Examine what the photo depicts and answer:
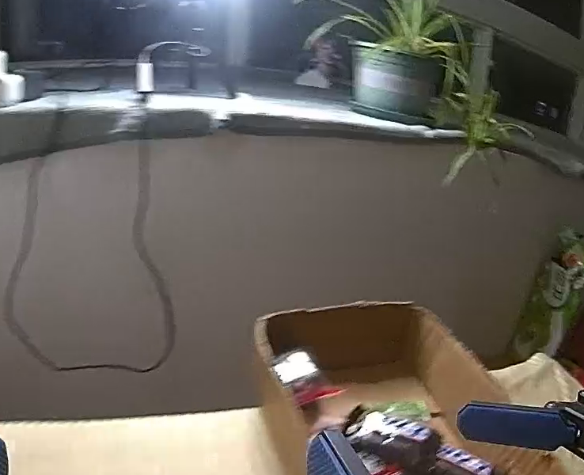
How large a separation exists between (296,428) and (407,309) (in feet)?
0.644

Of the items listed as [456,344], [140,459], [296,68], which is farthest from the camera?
[296,68]

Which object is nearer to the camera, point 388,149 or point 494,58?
point 388,149

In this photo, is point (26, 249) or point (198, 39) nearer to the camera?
point (26, 249)

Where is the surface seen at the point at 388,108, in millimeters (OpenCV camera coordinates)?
(158, -201, 741)

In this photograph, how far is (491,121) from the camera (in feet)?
1.950

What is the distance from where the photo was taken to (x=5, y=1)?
1043mm

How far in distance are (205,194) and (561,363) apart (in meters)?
0.794

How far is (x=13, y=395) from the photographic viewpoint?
59.9cm

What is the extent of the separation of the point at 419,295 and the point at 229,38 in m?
0.883

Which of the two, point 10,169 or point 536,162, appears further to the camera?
point 536,162

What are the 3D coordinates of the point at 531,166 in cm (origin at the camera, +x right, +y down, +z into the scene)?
(45.0, -14.1, 82.2)

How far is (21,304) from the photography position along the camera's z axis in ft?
1.836

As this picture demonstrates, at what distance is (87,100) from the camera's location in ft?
1.825

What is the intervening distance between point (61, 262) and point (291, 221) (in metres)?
0.314

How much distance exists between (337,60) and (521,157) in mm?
683

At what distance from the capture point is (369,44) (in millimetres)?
716

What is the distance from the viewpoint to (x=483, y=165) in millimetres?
776

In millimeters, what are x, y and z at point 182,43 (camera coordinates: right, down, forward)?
(-143, -285, 658)

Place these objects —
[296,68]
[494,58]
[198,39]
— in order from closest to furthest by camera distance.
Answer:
[198,39] < [296,68] < [494,58]

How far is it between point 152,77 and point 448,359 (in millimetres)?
466

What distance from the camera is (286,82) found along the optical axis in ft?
4.064

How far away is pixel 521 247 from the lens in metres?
0.892
